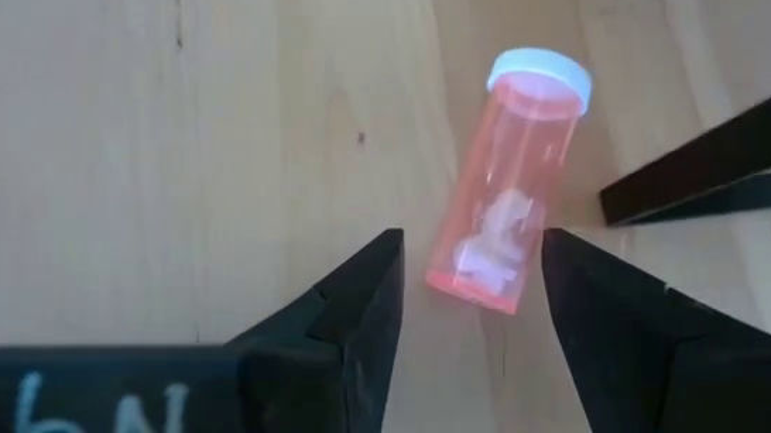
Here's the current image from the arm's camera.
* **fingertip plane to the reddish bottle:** 0.007m
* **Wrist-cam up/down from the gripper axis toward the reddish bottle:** up
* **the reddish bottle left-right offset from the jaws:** 0.006m to the right
